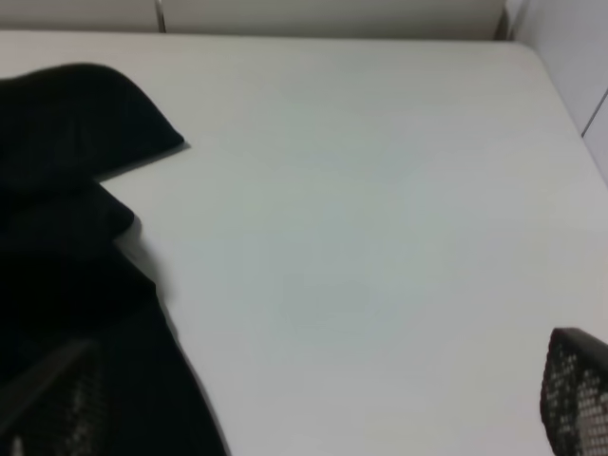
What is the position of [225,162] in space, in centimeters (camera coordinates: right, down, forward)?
(-7.3, -6.0, 52.6)

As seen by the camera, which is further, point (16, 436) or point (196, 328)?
point (196, 328)

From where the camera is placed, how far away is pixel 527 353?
416mm

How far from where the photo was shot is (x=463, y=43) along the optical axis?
676 millimetres

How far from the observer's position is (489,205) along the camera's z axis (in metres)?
0.509

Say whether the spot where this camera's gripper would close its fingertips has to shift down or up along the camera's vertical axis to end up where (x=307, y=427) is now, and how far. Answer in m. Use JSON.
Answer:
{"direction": "down", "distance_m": 0.097}

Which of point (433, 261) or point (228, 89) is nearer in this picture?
point (433, 261)

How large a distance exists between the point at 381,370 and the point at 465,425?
6.4 cm

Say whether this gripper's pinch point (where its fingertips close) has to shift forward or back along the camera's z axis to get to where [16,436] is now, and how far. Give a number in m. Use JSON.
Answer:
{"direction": "back", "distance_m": 0.025}

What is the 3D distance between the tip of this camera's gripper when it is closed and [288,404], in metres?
0.275

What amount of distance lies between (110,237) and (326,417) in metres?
0.213

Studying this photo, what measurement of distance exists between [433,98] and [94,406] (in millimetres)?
543

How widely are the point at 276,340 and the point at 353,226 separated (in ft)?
0.412

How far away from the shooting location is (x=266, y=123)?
22.23 inches

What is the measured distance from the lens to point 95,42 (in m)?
0.637

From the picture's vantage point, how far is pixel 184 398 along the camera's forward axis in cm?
37.2

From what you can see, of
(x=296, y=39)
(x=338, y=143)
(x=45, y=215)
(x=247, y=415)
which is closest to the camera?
(x=247, y=415)

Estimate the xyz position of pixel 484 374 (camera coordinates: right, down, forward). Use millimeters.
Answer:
(123, 101, 403)

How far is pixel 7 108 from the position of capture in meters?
0.511

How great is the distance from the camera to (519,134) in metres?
0.575

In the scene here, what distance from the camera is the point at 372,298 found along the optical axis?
0.439 meters

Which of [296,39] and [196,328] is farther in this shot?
[296,39]

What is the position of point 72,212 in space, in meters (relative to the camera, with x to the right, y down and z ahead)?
(-0.184, -0.013, 0.460)

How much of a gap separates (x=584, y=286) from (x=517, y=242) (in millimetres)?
60

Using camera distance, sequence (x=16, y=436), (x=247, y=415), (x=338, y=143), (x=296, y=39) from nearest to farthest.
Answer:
(x=16, y=436) → (x=247, y=415) → (x=338, y=143) → (x=296, y=39)

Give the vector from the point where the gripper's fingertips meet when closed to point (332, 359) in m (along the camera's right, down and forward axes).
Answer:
(0.016, 0.061, 0.284)

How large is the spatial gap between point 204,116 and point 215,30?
17.4 centimetres
